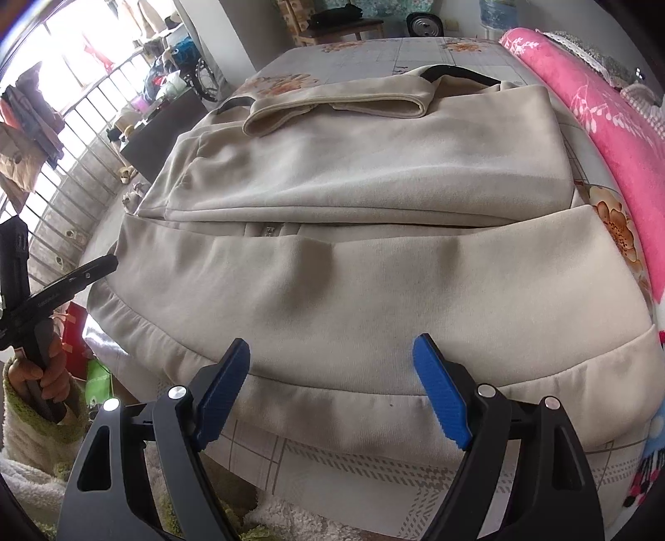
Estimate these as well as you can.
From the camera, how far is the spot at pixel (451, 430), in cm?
The depth is 6.6 cm.
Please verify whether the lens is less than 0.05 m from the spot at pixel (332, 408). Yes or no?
No.
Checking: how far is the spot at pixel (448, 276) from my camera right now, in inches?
4.9 in or so.
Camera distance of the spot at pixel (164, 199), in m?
That's 0.231 m.
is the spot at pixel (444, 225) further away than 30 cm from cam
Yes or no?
No.
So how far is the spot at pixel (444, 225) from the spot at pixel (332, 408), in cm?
My estimate is 11.7 cm.
